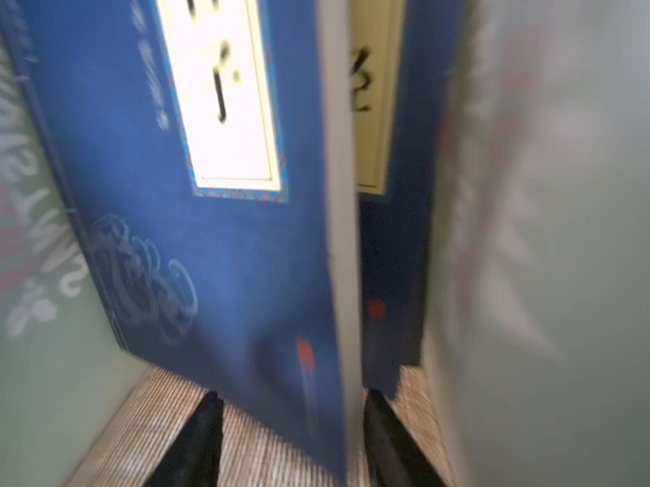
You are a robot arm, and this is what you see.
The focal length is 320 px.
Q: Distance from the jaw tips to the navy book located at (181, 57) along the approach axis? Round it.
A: About 3 centimeters.
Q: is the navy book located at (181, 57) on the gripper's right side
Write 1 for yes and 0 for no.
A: 0
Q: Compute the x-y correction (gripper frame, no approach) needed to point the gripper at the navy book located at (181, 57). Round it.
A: 3 centimeters to the left, then 9 centimeters up.
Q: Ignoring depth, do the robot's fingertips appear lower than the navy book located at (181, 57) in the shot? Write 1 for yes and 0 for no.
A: 1.
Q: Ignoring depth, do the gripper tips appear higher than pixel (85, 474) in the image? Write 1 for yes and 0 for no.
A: 1.
